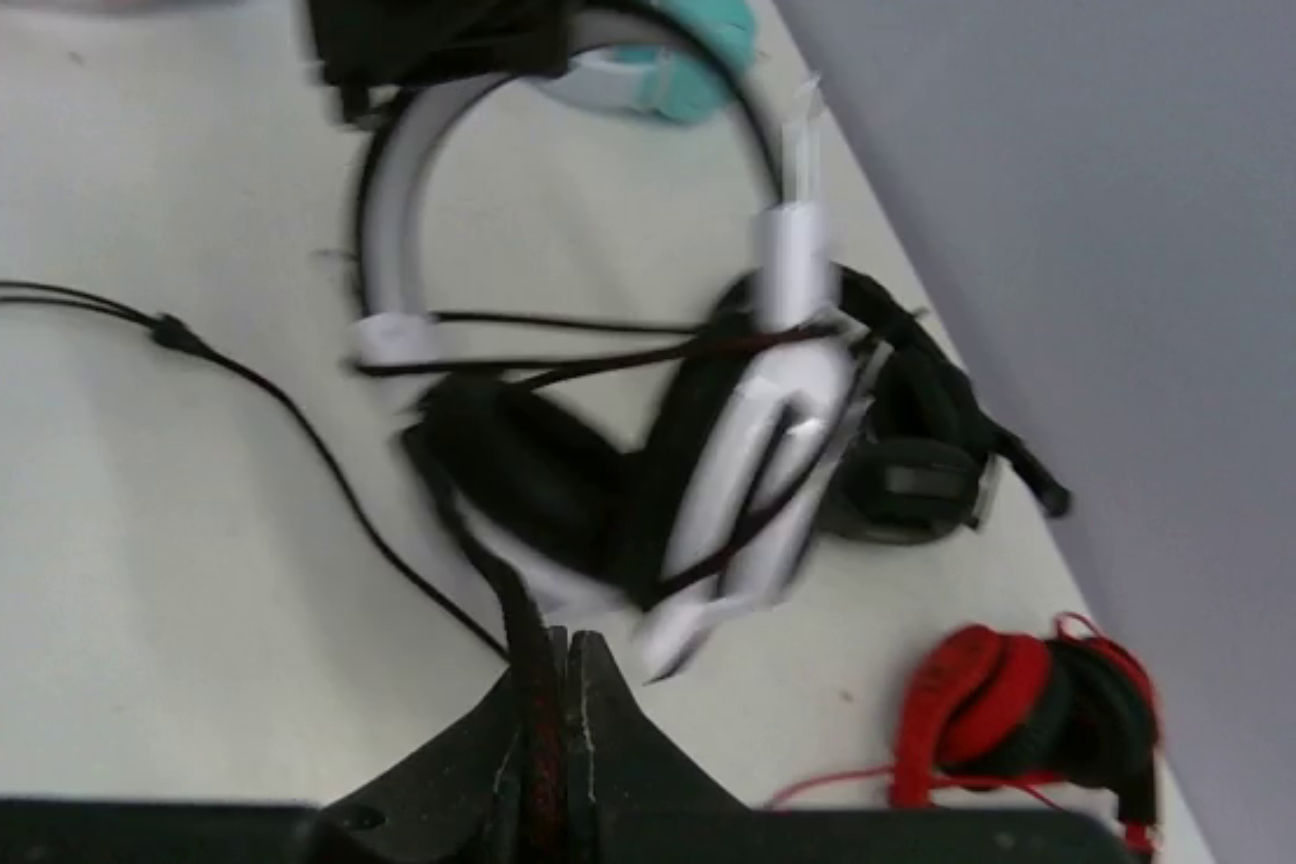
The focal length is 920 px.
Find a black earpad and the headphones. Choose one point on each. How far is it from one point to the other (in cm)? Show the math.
Black earpad: pixel (535, 468), depth ≈ 27.8 cm
Headphones: pixel (1007, 711), depth ≈ 45.7 cm
Offset in the image plane ≈ 24.7 cm
Depth offset = 45.7 - 27.8 = 17.9 cm
Distance = sqrt(offset in the image plane^2 + depth offset^2) = sqrt(24.7^2 + 17.9^2) = 30.5 cm
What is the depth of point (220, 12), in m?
0.501
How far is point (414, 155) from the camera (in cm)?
26.5
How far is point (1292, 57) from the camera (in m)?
0.441
